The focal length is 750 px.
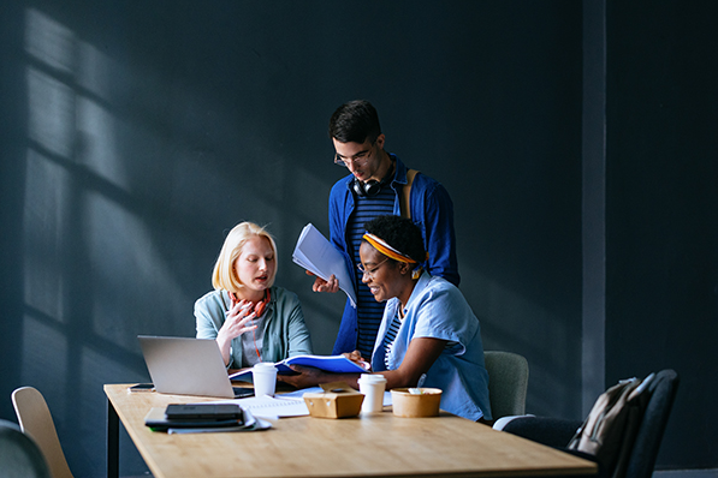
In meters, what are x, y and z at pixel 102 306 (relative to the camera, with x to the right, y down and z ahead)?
(-1.32, 0.35, 3.87)

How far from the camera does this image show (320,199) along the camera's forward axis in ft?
13.4

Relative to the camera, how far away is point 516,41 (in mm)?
4294

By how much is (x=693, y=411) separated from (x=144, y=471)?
119 inches

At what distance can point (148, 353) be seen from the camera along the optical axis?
2152mm

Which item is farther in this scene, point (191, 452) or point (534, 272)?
point (534, 272)

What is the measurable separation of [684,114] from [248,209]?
99.6 inches

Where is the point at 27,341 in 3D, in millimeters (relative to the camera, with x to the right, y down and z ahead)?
(-1680, 520, 3803)

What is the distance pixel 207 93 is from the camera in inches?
158

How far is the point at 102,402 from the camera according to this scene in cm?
387

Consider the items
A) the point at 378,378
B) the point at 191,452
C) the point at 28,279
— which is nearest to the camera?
the point at 191,452

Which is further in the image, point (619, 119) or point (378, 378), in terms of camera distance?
point (619, 119)

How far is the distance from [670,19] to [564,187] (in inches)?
44.1

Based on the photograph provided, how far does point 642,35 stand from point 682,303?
1.54 m

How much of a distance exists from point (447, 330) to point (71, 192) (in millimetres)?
2495

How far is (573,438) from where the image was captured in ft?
6.04

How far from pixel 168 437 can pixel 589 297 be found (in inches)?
129

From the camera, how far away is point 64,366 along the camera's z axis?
12.6 feet

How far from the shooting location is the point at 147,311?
3918 millimetres

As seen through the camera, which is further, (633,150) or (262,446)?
(633,150)

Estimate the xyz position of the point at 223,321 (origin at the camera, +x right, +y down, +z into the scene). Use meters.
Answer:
(-0.51, 0.31, 2.82)

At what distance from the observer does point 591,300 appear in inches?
168

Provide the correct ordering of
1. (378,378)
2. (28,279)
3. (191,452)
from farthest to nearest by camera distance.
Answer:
(28,279)
(378,378)
(191,452)
